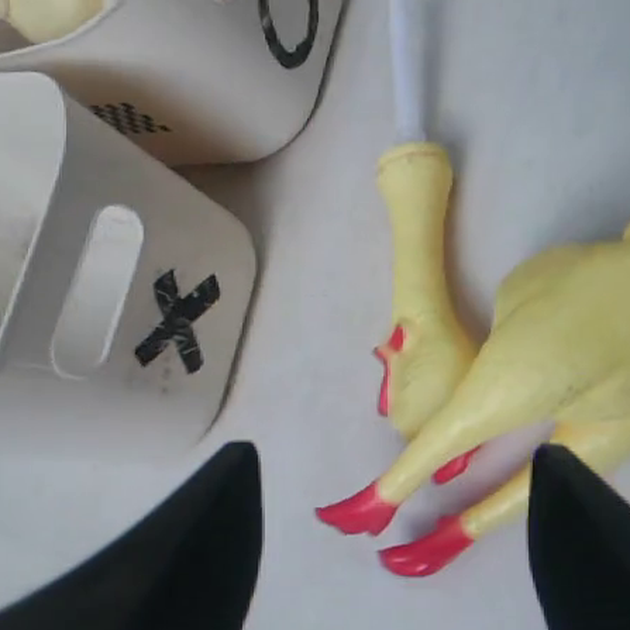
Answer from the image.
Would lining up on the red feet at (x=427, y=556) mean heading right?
Yes
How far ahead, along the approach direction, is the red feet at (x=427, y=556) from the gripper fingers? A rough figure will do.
Still 14 centimeters.
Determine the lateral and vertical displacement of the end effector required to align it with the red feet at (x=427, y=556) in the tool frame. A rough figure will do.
Move 1 centimeter to the right and 13 centimeters down.
